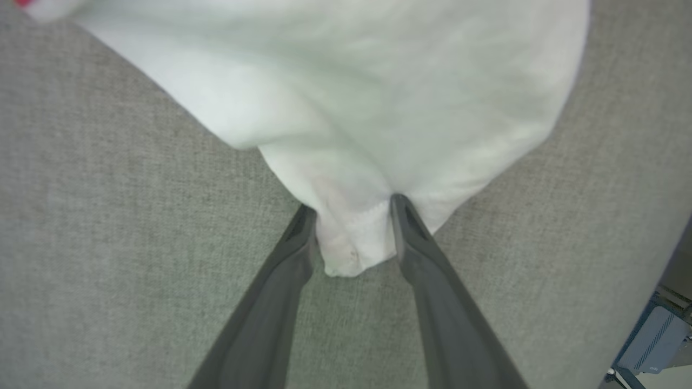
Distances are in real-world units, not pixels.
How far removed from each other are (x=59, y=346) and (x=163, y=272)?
7.0 centimetres

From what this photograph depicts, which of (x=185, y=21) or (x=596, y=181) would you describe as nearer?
(x=185, y=21)

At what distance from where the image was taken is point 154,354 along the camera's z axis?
0.106m

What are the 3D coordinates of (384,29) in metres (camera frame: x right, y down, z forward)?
(0.012, -0.049, 0.081)

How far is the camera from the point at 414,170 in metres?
0.095

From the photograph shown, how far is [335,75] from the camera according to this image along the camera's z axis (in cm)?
8.6

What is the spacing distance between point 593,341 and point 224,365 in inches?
6.68

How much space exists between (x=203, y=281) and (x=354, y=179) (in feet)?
0.224

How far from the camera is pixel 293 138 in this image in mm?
88

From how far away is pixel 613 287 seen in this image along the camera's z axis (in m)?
0.116

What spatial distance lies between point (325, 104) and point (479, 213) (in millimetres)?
69

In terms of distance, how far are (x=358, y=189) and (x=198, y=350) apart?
0.094 meters

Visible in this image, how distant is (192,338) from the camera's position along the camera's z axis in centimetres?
10.4

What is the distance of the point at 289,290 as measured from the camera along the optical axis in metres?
0.070

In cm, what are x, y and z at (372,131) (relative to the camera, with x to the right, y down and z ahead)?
(1.0, -1.9, 9.1)

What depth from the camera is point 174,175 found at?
8.8 centimetres

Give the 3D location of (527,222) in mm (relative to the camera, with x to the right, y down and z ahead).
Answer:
(71, 14, 101)

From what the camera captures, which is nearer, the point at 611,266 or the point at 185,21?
the point at 185,21

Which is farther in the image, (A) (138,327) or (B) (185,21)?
(A) (138,327)

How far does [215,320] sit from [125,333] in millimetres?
40

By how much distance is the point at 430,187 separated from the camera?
97mm
